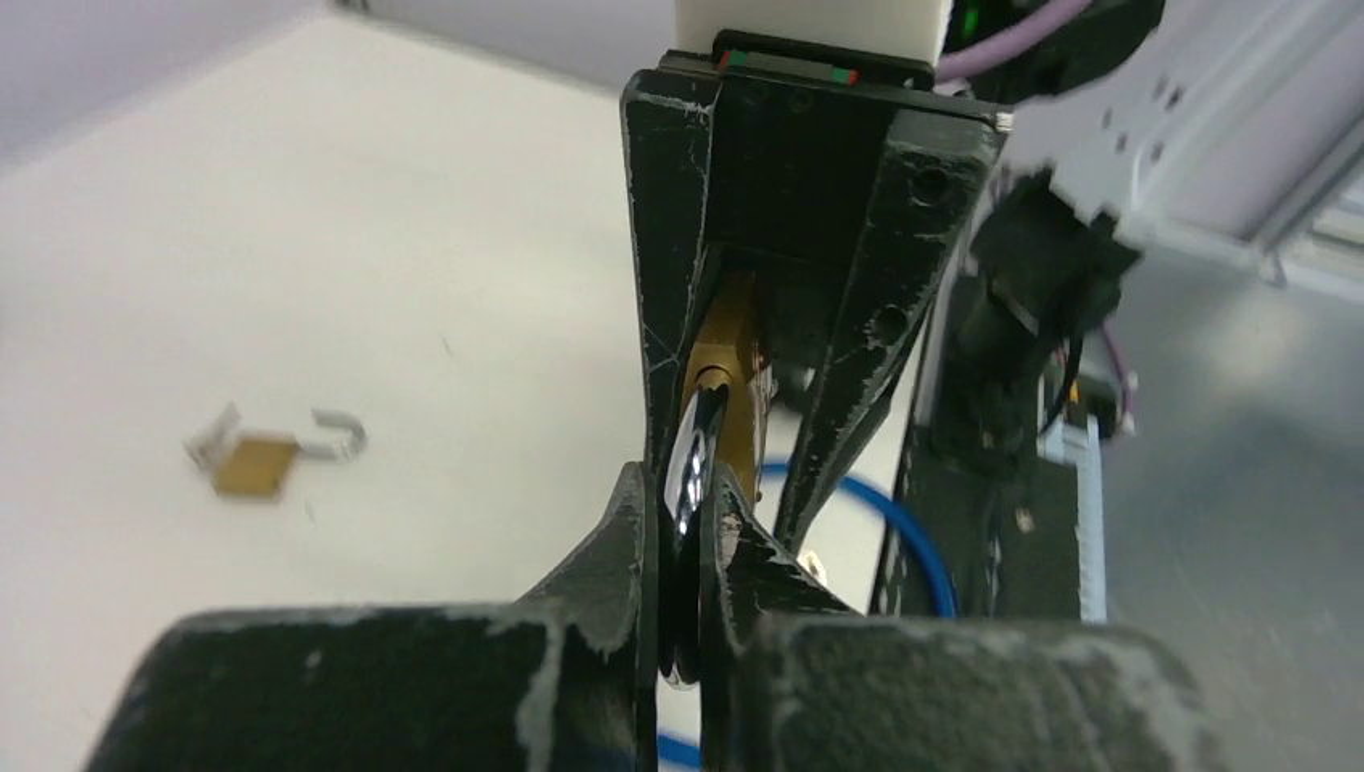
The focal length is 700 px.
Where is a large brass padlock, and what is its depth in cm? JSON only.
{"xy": [248, 459], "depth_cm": 38.4}
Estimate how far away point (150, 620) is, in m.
0.335
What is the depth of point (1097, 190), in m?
0.388
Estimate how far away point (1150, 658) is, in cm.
3.4
